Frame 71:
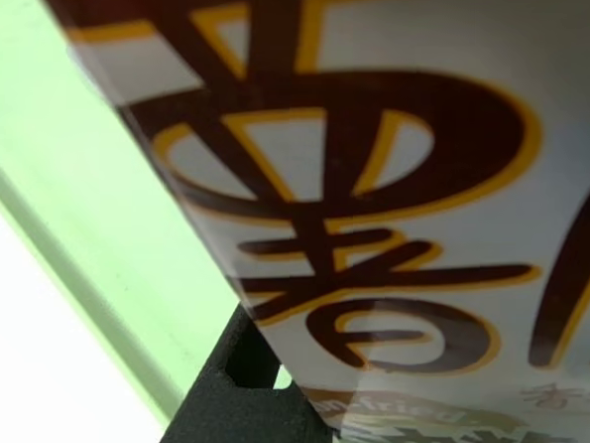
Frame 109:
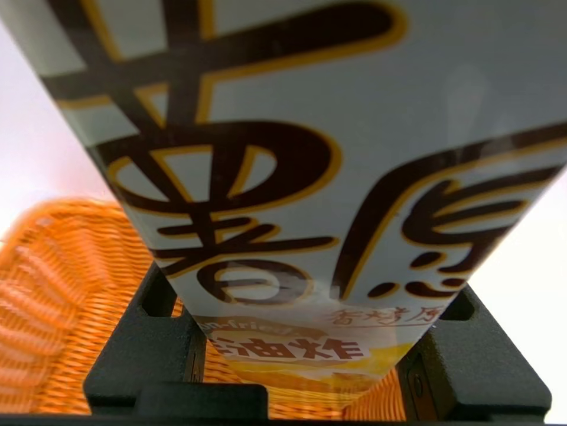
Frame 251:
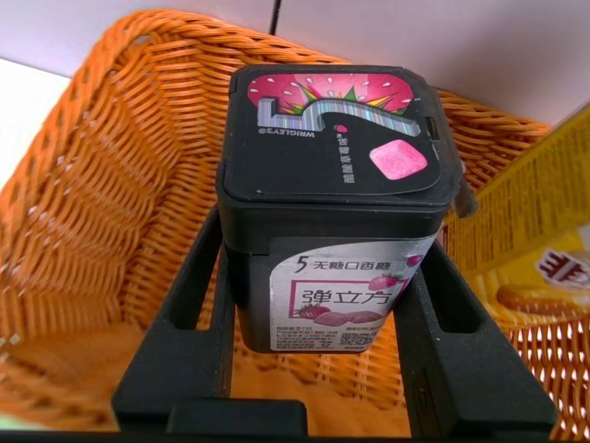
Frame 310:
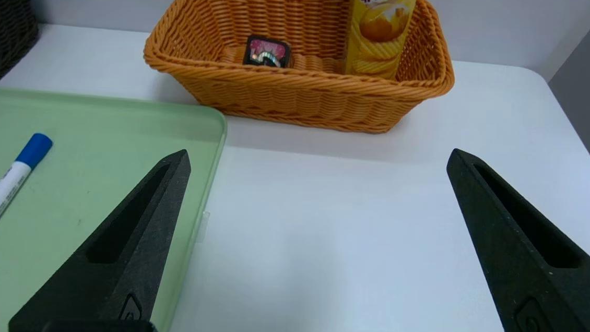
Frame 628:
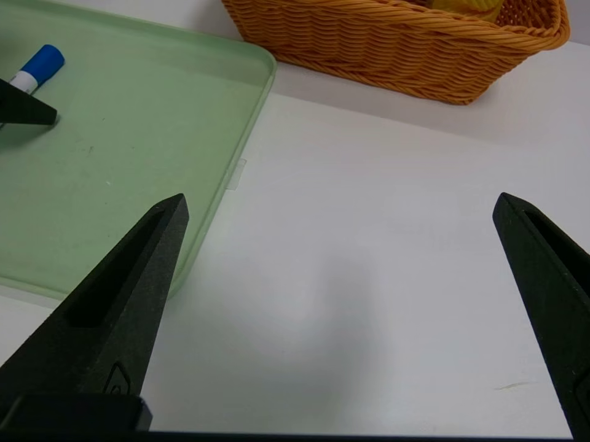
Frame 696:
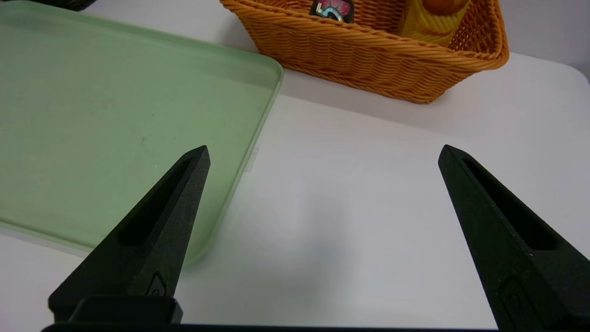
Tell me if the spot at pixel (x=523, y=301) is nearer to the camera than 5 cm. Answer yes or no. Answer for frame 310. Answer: No.
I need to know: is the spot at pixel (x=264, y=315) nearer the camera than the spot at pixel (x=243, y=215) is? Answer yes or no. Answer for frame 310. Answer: Yes.
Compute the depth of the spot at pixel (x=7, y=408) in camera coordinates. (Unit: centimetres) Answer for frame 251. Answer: 12.5
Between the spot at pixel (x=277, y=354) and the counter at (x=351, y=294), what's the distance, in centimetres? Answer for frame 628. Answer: 5.8
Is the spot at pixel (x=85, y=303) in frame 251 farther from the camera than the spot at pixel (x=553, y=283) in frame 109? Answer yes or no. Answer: No.
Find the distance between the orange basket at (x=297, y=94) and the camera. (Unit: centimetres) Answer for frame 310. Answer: 33.4
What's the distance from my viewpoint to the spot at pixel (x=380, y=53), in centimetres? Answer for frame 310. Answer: 37.0
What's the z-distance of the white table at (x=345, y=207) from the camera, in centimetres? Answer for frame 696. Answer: 27.1
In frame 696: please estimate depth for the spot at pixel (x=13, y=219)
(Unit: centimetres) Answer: 23.7
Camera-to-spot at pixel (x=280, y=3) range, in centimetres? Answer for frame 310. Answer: 43.2
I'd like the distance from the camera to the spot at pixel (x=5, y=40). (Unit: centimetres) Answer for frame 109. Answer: 19.4
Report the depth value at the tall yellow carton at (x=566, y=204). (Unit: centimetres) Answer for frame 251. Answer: 13.2
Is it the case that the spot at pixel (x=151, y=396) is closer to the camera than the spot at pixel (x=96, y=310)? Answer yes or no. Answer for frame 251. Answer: Yes.
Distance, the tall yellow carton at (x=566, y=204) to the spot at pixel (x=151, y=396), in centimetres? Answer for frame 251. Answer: 13.5
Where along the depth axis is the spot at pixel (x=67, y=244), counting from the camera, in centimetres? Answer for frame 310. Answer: 27.8
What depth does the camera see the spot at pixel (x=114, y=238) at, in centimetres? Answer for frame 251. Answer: 21.0
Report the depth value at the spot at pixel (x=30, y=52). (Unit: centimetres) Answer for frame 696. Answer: 34.6
